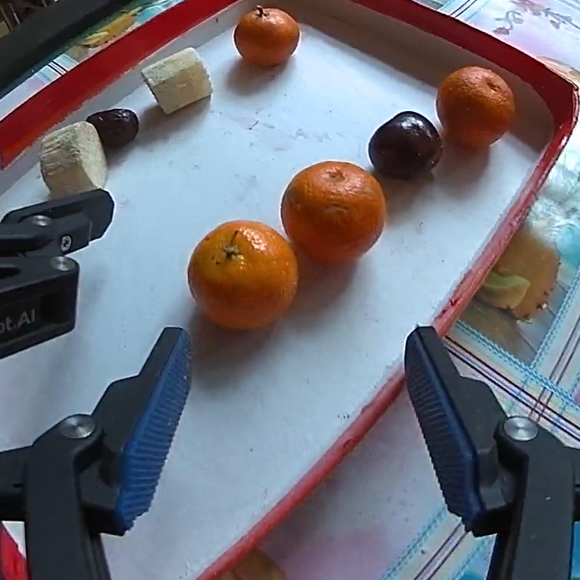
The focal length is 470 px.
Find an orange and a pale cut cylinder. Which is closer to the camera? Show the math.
Orange: pixel (244, 266), depth ≈ 14.5 cm
Pale cut cylinder: pixel (71, 154), depth ≈ 18.2 cm
Depths: 14.5 < 18.2
Answer: orange
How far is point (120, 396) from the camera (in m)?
0.09
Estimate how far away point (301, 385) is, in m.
0.15
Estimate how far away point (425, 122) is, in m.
0.19
